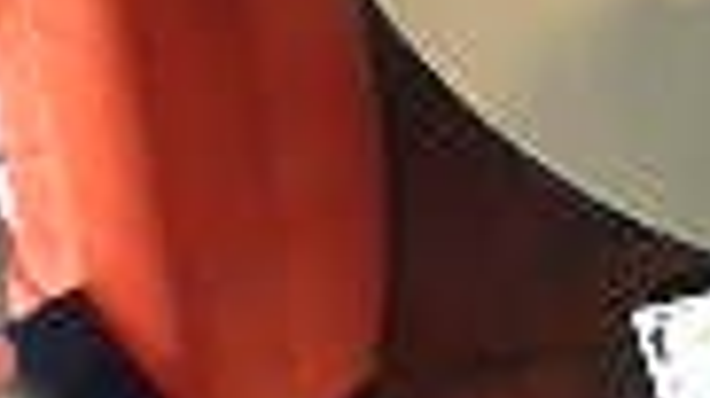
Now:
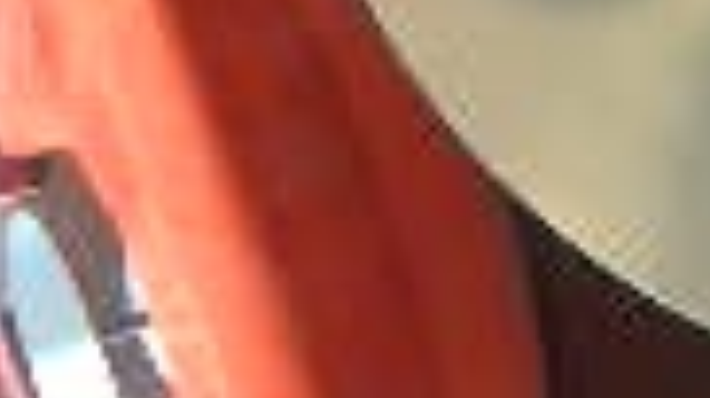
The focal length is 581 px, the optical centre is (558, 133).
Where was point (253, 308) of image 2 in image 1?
[110, 127]
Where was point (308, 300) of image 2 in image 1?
[165, 128]
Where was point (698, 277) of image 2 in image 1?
[534, 109]
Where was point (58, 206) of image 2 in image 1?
out of view
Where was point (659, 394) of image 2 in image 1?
[490, 290]
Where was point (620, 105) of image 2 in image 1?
out of view
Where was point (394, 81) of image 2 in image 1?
out of view
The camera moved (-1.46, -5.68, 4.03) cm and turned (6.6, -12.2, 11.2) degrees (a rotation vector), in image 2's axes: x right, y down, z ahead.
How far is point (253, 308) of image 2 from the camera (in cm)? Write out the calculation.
In image 1: (110, 127)
Lens distortion: too large to triangulate
Depth ~ 66.0 cm
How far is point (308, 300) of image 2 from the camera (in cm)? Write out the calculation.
In image 1: (165, 128)
Lens distortion: too large to triangulate
Depth ~ 68.1 cm
